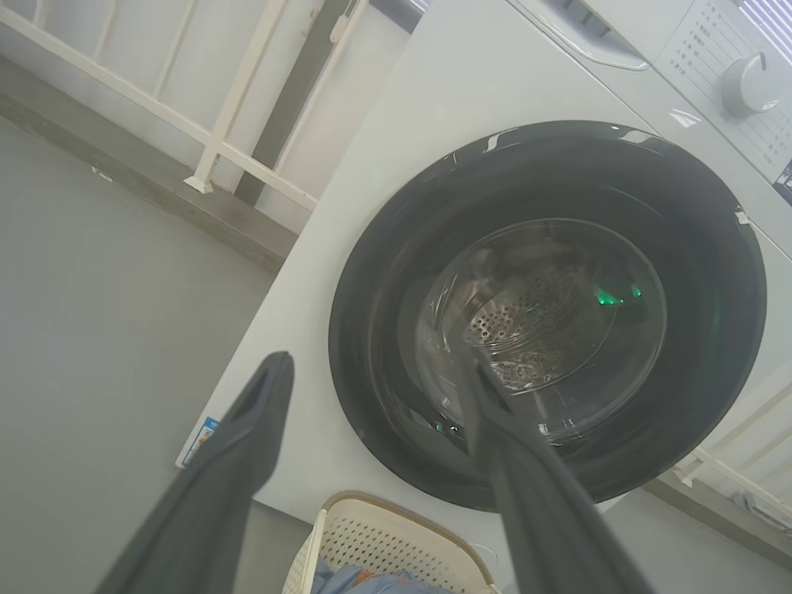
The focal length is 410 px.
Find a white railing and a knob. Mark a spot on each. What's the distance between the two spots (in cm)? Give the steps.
White railing: at (219, 139), depth ≈ 122.9 cm
Knob: at (751, 82), depth ≈ 36.2 cm
Gap across the image ≈ 90.7 cm
Depth gap = 122.9 - 36.2 = 86.7 cm
Distance = sqrt(gap across the image^2 + depth gap^2) = sqrt(90.7^2 + 86.7^2) = 125.5 cm
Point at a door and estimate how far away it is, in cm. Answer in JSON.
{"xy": [707, 313], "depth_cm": 42.9}
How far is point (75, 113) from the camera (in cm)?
119.1
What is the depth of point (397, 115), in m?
0.381
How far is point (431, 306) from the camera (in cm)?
48.1
